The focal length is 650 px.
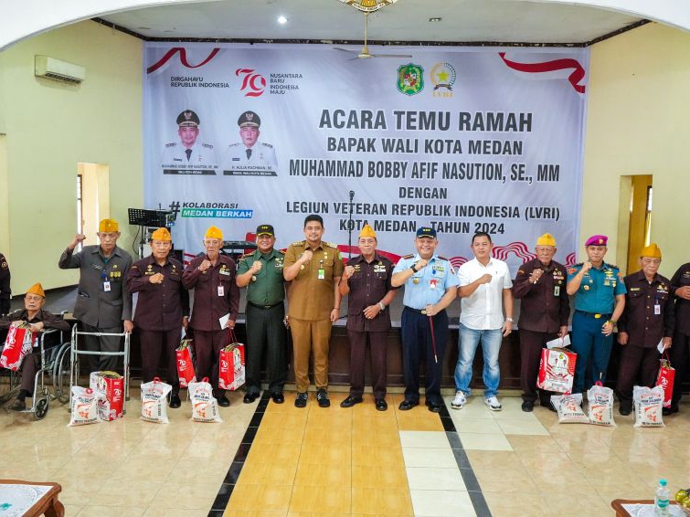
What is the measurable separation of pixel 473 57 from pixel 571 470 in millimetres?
6868

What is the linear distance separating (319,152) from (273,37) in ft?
5.92

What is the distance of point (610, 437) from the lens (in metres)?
4.93

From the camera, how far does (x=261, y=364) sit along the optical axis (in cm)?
574

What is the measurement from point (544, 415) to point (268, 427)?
229cm

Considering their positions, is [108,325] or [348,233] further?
[348,233]

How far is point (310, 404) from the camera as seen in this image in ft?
18.1

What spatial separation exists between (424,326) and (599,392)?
1449 millimetres

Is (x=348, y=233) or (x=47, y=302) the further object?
(x=348, y=233)

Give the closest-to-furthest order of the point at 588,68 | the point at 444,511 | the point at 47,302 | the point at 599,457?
1. the point at 444,511
2. the point at 599,457
3. the point at 47,302
4. the point at 588,68

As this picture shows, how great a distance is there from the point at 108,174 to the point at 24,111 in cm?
167

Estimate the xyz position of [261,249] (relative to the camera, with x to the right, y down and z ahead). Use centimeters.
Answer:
(-70, -7, 540)

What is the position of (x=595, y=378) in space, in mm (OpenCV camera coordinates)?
(2137, 1026, 5573)

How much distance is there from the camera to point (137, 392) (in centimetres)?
579

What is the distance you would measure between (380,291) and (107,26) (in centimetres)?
595

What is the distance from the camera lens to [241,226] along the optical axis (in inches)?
381

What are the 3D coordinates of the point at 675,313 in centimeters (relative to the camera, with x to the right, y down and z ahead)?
(276, 46, 545)

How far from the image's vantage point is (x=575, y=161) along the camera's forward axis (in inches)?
380

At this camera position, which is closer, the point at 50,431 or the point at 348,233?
the point at 50,431

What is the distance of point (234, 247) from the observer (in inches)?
365

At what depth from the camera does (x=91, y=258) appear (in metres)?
5.44

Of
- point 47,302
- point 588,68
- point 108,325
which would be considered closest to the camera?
point 108,325

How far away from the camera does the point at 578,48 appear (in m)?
9.54
